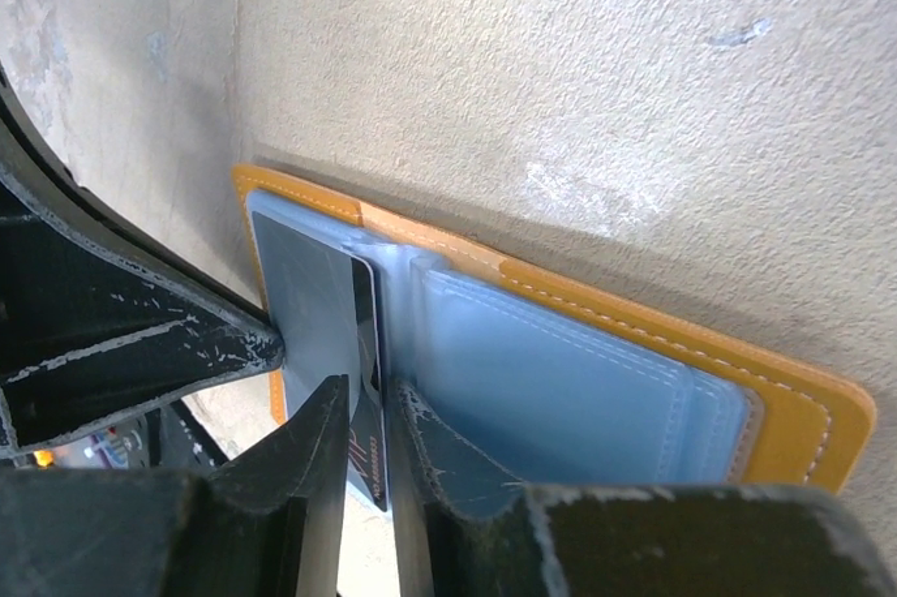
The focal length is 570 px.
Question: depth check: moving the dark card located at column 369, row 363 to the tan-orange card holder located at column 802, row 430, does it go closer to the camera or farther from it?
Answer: Closer

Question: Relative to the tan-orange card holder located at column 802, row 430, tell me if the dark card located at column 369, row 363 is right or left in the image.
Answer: Left

